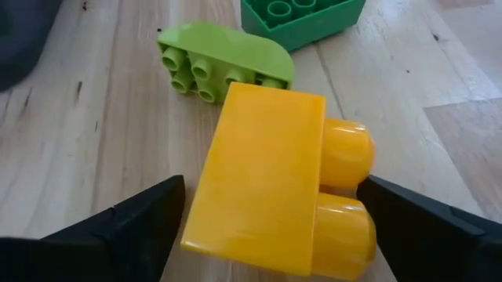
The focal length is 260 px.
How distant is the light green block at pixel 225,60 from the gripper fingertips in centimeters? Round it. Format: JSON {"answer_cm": 6}
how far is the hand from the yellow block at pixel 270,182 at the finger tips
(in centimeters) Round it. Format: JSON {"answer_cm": 3}
